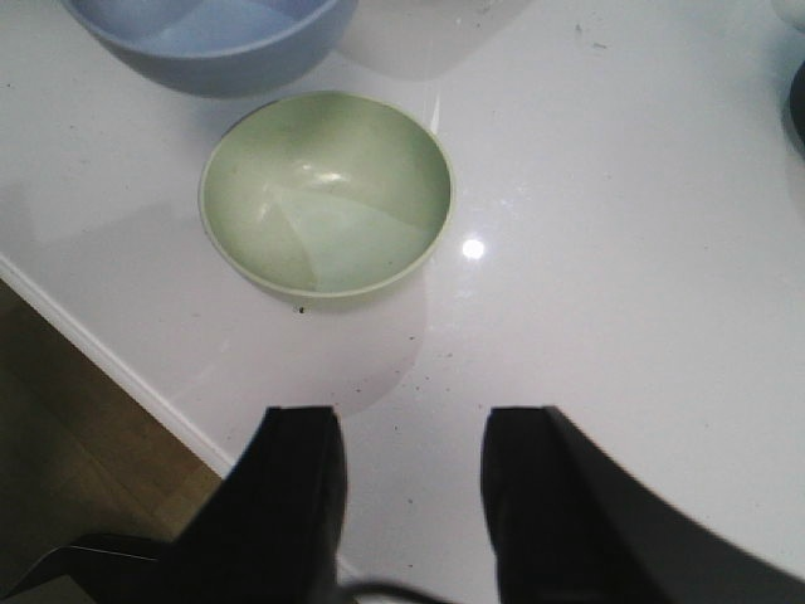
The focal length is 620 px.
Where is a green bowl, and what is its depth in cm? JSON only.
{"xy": [325, 195], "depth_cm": 37.6}
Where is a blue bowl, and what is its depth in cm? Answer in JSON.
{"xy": [205, 34], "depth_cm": 33.8}
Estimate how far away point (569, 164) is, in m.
0.417
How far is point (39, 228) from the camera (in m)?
0.375
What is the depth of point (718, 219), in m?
0.400
